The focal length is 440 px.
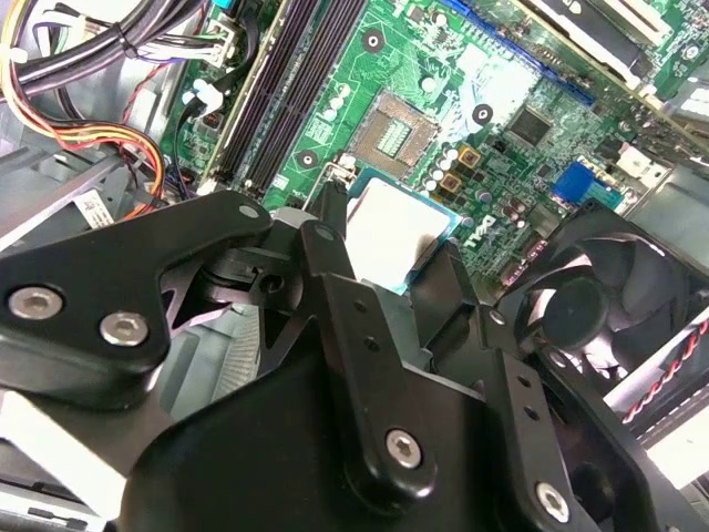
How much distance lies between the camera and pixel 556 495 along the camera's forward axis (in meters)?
0.068

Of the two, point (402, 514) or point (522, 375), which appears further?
point (522, 375)

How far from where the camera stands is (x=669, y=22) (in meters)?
0.231

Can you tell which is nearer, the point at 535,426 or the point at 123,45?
the point at 535,426

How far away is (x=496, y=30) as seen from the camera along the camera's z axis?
0.722 ft

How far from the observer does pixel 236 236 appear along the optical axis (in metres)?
0.097

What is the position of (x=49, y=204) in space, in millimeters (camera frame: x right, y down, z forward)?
(-130, -25, 185)

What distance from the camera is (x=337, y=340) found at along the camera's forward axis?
0.077 metres

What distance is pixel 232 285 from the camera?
0.105 meters

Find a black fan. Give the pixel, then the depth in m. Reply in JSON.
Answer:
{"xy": [575, 306], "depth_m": 0.205}

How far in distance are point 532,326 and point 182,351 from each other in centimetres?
22.8

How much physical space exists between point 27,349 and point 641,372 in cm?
18.4

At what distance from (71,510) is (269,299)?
0.154m

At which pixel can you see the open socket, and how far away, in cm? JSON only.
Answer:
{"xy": [393, 124], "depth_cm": 25.4}

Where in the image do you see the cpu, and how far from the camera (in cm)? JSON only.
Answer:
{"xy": [398, 227], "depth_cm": 14.7}

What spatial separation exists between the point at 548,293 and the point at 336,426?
199 mm

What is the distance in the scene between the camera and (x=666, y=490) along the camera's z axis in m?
0.087

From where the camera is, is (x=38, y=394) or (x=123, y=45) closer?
(x=38, y=394)

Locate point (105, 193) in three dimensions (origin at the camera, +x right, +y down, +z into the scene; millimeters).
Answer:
(-156, -44, 274)

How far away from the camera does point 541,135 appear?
0.259m
